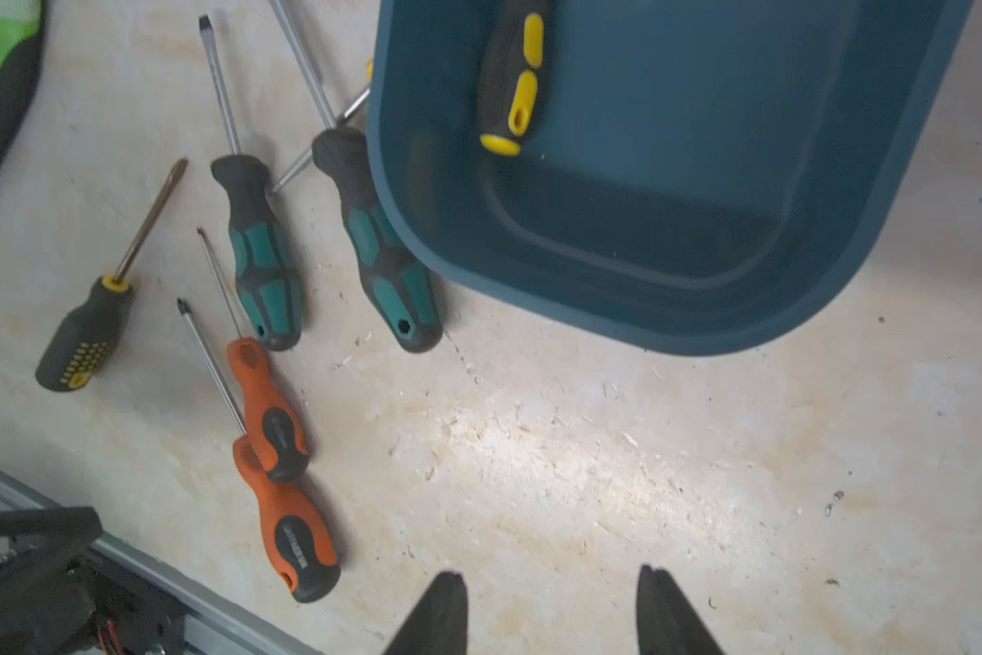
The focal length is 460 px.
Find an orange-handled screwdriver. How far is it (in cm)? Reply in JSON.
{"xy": [295, 531], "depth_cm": 26.0}
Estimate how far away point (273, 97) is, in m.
0.259
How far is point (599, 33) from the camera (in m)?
0.194
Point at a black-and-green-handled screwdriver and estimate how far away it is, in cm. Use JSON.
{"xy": [262, 254], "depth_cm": 24.6}
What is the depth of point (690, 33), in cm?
18.3
